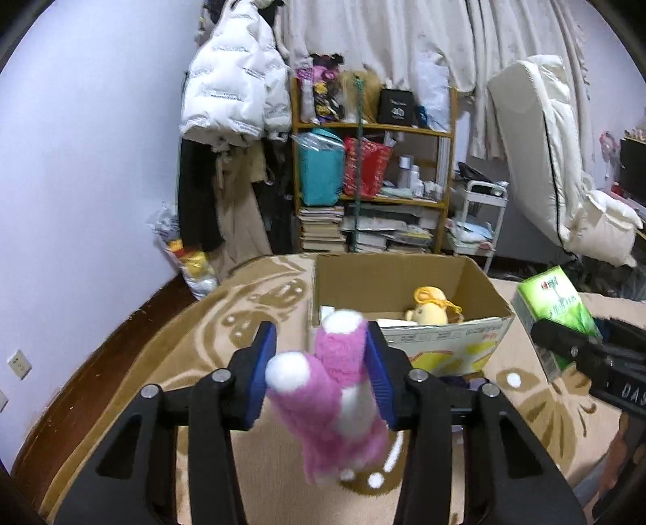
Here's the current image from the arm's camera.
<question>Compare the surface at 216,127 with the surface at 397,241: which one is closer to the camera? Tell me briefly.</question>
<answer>The surface at 216,127 is the nearer one.</answer>
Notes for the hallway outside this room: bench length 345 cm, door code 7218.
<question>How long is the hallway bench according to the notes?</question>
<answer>345 cm</answer>
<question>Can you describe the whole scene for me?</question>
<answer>A black gripper with blue tips is closed around a fuzzy toy over a bed-like surface with a beige patterned cover, where an open cardboard box holds a small yellow toy. Another black gripper or arm reaches in from the right, near a green and white box. Behind are hanging coats, a cluttered wooden shelf, a small white cart, a white padded chair and pale curtains.</answer>
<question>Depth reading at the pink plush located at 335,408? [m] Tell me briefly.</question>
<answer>Looks like 0.101 m.</answer>
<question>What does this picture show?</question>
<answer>It shows a robotic or hand-held gripper holding a soft toy in front of an open cardboard box in a cluttered room.</answer>
